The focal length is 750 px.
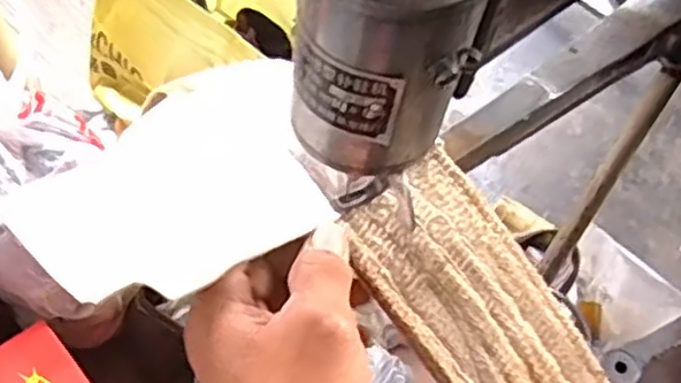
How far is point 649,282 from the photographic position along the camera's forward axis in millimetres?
765

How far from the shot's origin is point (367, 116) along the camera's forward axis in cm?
26.0

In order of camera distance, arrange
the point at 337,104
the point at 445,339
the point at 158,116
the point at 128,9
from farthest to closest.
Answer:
the point at 128,9
the point at 158,116
the point at 445,339
the point at 337,104

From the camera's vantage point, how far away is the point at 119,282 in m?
0.300

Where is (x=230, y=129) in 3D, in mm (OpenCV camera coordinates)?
(-57, -31, 388)

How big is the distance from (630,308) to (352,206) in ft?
1.716

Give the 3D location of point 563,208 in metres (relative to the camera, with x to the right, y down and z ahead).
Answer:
(0.258, 0.023, 0.929)

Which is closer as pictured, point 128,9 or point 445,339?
point 445,339

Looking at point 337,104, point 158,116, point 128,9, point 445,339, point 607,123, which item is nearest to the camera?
point 337,104

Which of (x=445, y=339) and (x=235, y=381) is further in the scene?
(x=445, y=339)

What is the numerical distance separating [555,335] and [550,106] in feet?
0.420

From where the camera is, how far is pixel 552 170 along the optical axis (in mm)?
983

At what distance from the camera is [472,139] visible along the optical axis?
1.307 feet

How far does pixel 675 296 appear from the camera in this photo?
74.9 cm

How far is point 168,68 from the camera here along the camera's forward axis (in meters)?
0.698

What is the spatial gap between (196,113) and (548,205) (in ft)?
2.045

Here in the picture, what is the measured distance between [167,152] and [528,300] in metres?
0.190

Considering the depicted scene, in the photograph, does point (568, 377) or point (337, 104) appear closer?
point (337, 104)

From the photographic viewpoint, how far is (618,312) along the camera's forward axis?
0.791 m

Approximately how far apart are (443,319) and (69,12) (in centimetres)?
83.8

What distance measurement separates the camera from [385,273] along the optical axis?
0.343 metres

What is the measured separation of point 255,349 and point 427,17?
0.441 feet

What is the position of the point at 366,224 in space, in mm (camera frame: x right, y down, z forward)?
(11, 16, 351)
